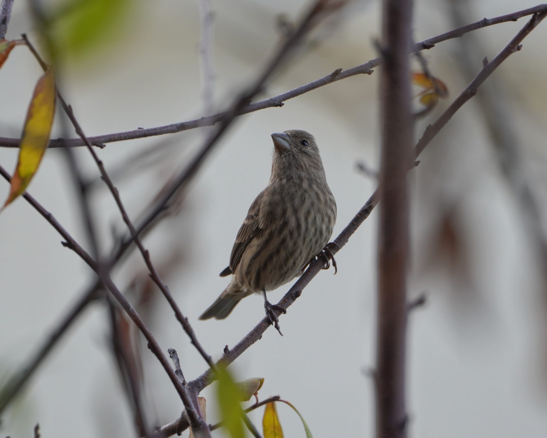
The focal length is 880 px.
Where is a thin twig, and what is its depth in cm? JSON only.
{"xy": [129, 224], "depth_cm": 51.4}
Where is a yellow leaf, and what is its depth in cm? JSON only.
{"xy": [34, 134], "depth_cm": 52.8}
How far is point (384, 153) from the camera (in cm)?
46.4
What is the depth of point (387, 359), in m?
0.46
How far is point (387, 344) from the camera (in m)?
0.46
